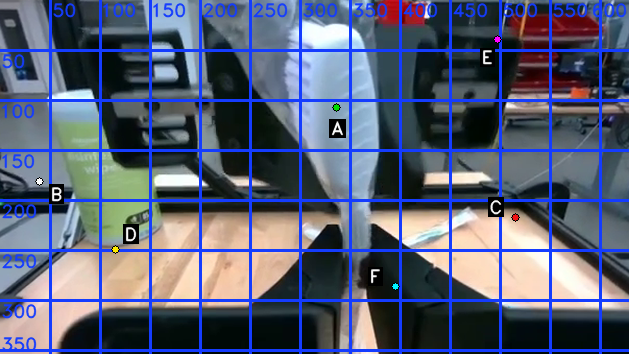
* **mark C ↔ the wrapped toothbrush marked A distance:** 591 millimetres
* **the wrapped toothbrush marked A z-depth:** 70 millimetres
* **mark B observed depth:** 2762 millimetres
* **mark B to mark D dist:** 3030 millimetres
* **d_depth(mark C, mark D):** 74 millimetres
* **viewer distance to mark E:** 149 millimetres
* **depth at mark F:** 68 millimetres
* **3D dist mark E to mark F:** 134 millimetres
